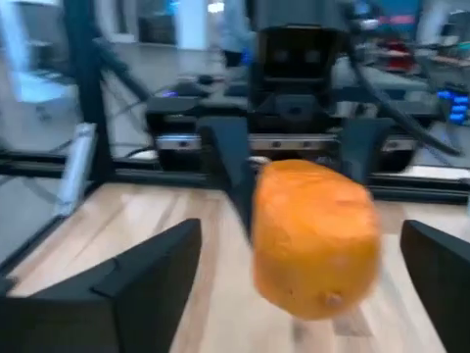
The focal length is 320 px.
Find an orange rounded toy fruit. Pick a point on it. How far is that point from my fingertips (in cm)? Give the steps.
Where the fingertips would meet: at (305, 235), depth ≈ 10.9 cm
Orange rounded toy fruit: at (316, 231), depth ≈ 10.3 cm
Forward = object depth - fingertip depth = 10.3 - 10.9 = -0.6 cm
Right of the fingertips ≈ 0.3 cm
Down from the fingertips ≈ -0.2 cm
Total distance = sqrt(forward^2 + right^2 + down^2) = sqrt((-0.6)^2 + 0.3^2 + (-0.2)^2) = 0.7 cm
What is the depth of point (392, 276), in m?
0.40
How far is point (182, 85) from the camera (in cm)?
90.1
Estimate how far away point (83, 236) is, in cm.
42.1
